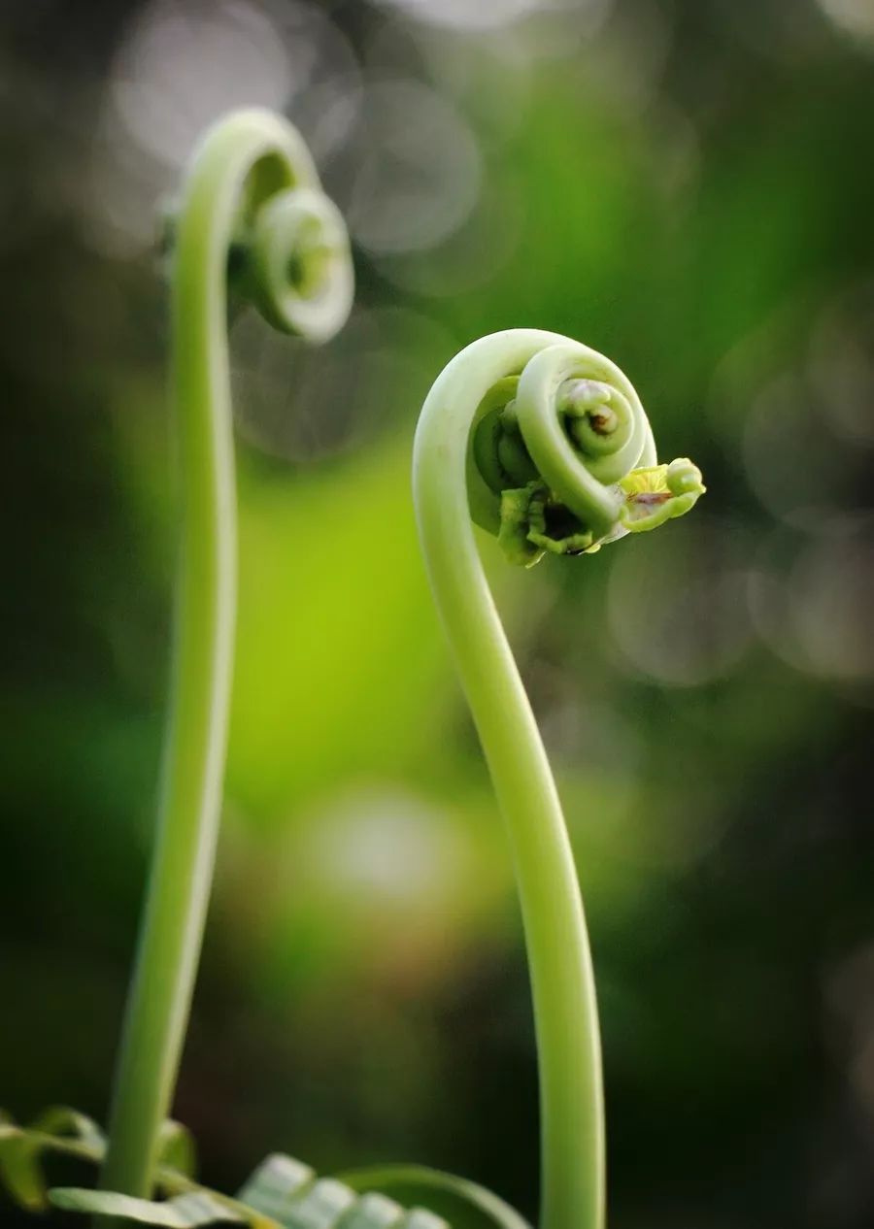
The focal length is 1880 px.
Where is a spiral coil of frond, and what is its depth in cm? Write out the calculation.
Pixel: (567, 455)
Opposite edges: (458, 356), (648, 529)
Apparent size = √((648 - 458)² + (529 - 356)²) = 257 px
True size ≈ 2.3 cm
Distance = focal length · true size / apparent size = 1880 · 2.3 / 257 = 16.8 cm
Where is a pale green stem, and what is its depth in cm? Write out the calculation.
Pixel: (195, 627)
Opposite edges: (144, 1195), (255, 111)
Apparent size = √((255 - 144)² + (1195 - 111)²) = 1090 px
True size ≈ 11.4 cm
Distance = focal length · true size / apparent size = 1880 · 11.4 / 1090 = 19.7 cm
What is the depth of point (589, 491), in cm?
16.8
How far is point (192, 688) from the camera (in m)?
0.195
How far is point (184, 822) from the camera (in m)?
0.193
